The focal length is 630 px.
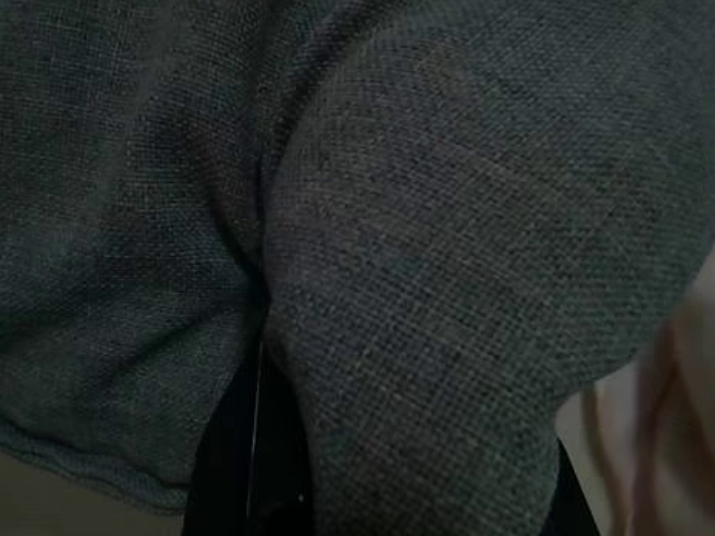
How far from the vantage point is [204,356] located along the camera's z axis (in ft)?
0.356

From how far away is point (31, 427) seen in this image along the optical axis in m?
0.119

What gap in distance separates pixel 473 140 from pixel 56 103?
0.073 m

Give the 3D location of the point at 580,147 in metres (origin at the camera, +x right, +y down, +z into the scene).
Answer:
(0.025, -0.014, 0.072)

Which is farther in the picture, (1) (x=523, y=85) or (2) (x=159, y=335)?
(2) (x=159, y=335)

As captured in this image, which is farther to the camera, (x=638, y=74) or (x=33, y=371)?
(x=33, y=371)

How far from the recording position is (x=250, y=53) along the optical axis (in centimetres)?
9.5

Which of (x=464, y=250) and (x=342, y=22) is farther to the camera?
(x=342, y=22)

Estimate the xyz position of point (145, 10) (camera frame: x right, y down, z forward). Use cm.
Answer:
(-3.6, -4.4, 10.0)

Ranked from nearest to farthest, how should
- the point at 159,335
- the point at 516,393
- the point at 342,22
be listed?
the point at 516,393 < the point at 342,22 < the point at 159,335

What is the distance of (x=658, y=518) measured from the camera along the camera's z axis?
8.56 inches

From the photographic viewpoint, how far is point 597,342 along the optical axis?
6.7cm

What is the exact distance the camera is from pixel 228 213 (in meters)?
0.101

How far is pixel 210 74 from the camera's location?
96mm

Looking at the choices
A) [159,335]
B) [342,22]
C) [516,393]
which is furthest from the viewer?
[159,335]

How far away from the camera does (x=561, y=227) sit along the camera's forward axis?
0.068 m

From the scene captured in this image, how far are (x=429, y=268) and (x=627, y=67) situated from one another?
39 mm

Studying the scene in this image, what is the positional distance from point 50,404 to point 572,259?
3.74 inches

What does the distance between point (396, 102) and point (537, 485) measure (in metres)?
0.045

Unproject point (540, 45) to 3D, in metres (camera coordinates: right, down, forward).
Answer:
(0.023, -0.028, 0.077)

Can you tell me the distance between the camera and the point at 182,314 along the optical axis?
0.107m
